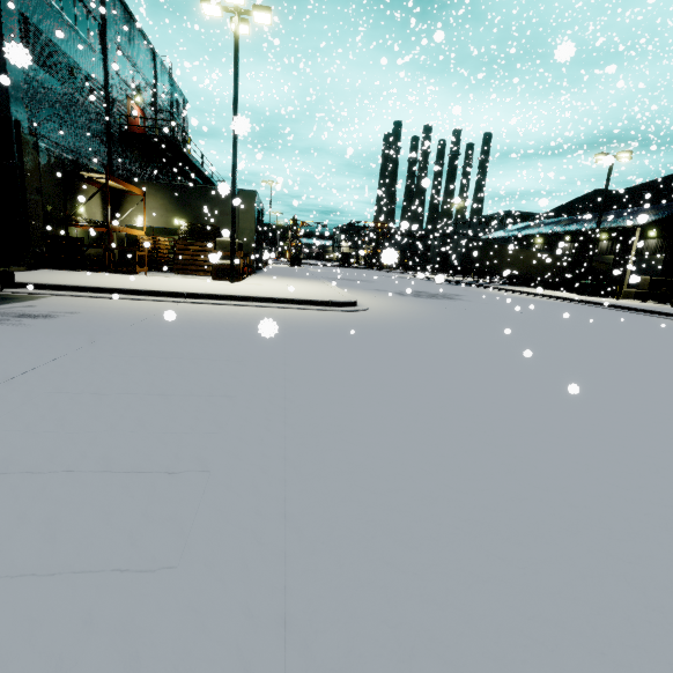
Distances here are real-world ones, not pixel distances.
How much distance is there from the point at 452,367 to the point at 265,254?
174 inches

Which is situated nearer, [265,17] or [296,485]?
[296,485]

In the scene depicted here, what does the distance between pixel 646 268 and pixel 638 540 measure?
41087mm

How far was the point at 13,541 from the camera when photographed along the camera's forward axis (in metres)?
1.85

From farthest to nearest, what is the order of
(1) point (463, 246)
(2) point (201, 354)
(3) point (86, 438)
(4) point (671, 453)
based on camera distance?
1. (1) point (463, 246)
2. (2) point (201, 354)
3. (4) point (671, 453)
4. (3) point (86, 438)

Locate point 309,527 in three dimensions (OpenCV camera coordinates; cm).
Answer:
(-16, 110, 212)

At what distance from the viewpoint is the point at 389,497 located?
245 centimetres

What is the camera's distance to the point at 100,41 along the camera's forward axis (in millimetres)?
19422

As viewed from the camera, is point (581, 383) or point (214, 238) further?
point (214, 238)

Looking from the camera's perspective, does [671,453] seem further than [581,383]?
No

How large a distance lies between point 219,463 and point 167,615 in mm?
1181

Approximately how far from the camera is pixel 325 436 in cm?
323

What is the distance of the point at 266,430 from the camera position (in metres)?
3.22

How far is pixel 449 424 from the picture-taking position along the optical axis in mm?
3663

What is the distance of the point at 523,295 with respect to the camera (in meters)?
27.0

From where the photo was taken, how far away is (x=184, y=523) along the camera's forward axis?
205cm

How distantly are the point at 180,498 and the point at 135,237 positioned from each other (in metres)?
23.6

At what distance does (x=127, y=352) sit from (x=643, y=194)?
43.8 metres

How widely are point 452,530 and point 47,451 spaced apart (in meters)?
2.84

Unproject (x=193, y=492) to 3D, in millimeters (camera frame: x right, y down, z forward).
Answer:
(-904, 986, 2324)

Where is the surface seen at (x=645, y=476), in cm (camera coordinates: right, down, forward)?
(246, 112, 298)

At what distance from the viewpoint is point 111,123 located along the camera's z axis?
20.5 meters

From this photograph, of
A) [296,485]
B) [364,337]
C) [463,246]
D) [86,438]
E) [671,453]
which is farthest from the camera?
[463,246]
